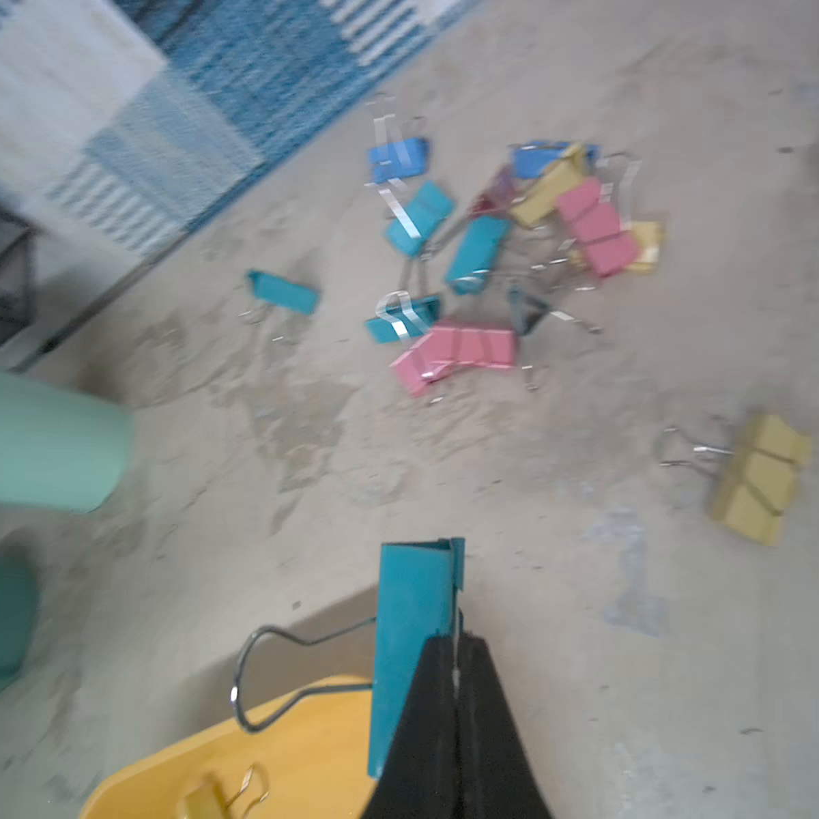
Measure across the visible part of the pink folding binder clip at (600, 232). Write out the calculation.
Actual span ≈ 5.2 cm
Edge pixels: (574, 189), (622, 269)
Span in pixels = √((622 − 574)² + (269 − 189)²) = 93 px
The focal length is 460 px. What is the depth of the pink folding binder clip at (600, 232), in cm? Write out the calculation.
Distance = focal length × actual span ÷ span in pixels = 460 × 5.2 ÷ 93 = 25.7 cm
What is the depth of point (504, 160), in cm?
34.7
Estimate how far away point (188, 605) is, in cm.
36.0
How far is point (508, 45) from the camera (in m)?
0.379
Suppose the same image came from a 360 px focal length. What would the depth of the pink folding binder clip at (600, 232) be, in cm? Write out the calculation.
Distance = focal length × actual span ÷ span in pixels = 360 × 5.2 ÷ 93 = 20.1 cm
